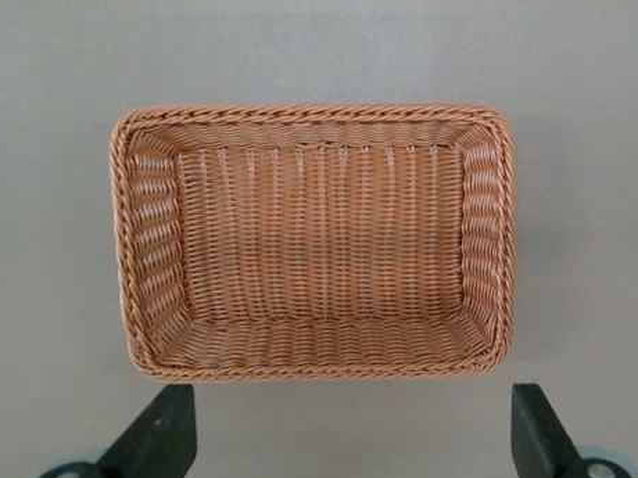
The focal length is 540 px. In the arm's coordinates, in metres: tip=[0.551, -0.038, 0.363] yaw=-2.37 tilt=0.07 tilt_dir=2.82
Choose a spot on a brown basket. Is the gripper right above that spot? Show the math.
Brown basket: pixel (298, 241)
Where the gripper would land: (364, 201)
Error right in the picture ≈ -0.065 m
Error up in the picture ≈ -0.036 m
Picture right, in the arm's axes = (cos(yaw), sin(yaw)) = (cos(-2.37), sin(-2.37)) = (-0.717, -0.697)
Picture up, in the arm's axes = (-sin(yaw), cos(yaw)) = (0.697, -0.717)
Move = error right × picture right + error up × picture up = -0.065 × (-0.717, -0.697) + (-0.036) × (0.697, -0.717) = (0.022, 0.071) m
Target = tip + move = (0.551, -0.038) + (0.022, 0.071) = (0.573, 0.033) m
Length of the move = √(0.022² + 0.071²) = 0.074 m
Lined up (within 0.02 m)? 0.074 ≥ 0.02, so no
